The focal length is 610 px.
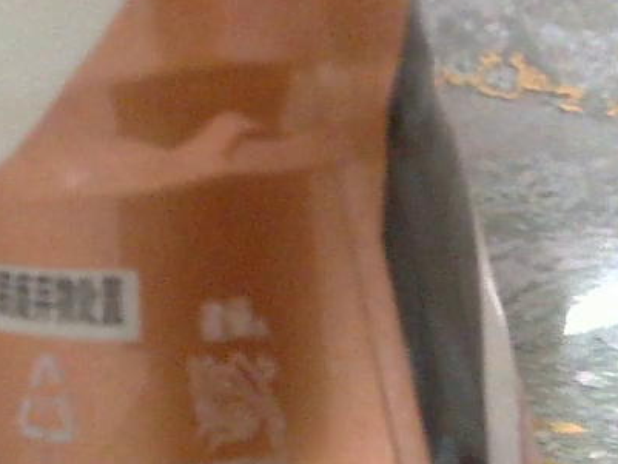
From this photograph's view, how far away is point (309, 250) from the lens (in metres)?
0.046

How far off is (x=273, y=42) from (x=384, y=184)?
0.015m

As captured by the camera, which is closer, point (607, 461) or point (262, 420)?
point (262, 420)

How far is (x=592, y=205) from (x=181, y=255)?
5.6 centimetres

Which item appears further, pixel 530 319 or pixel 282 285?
pixel 530 319

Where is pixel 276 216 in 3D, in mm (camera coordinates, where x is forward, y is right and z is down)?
(46, -3, -1)

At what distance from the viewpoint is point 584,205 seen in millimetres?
78

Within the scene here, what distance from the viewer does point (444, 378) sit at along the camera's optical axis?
0.174ft

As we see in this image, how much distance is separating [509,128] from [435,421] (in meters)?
0.038

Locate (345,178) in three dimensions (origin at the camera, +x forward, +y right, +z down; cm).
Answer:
(4.9, 0.3, -0.4)

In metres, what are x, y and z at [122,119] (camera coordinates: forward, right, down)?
(0.045, -0.014, -0.009)

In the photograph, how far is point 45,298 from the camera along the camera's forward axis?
4.4cm

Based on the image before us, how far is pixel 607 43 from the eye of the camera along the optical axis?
0.070m

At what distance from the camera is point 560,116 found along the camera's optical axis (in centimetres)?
7.3

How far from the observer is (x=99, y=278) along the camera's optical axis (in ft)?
0.143

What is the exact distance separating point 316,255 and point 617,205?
0.049 metres

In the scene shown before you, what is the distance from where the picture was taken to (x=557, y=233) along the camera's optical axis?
0.260 ft

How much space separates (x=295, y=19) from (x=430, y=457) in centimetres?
3.7

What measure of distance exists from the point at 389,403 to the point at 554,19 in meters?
0.047

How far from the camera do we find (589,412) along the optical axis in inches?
3.56

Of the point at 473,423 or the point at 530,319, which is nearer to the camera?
the point at 473,423
